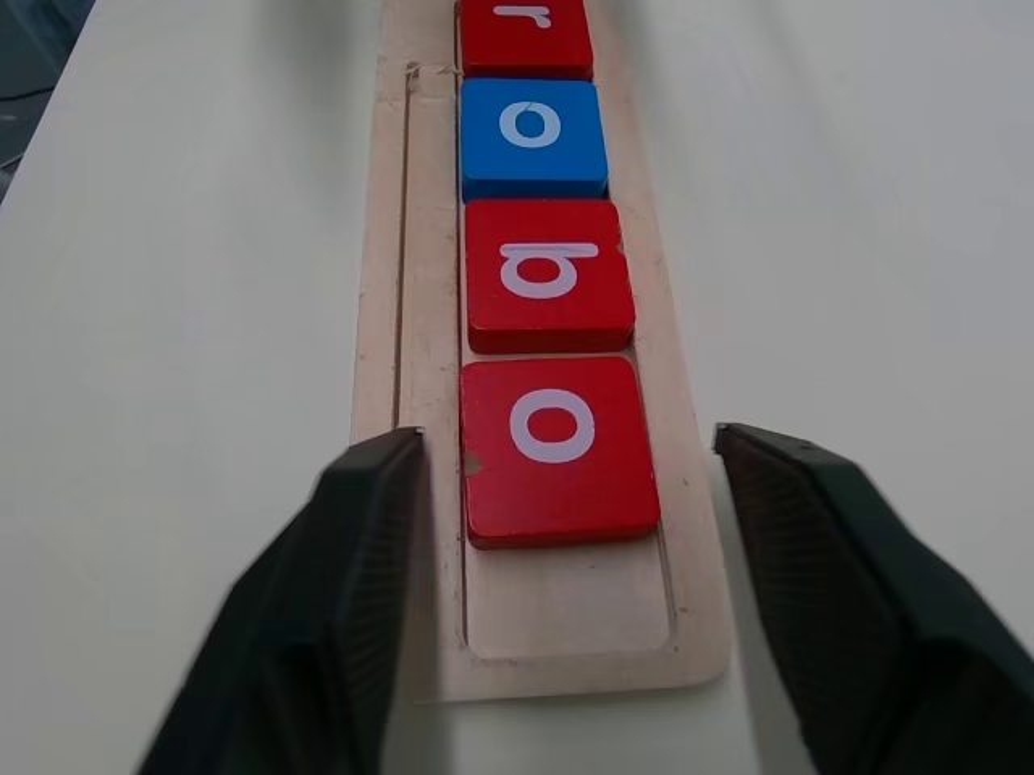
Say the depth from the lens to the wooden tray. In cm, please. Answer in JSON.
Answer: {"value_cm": 10.3}
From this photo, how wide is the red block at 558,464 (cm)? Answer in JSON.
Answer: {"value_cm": 3.1}
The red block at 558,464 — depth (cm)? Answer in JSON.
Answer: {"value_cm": 10.5}
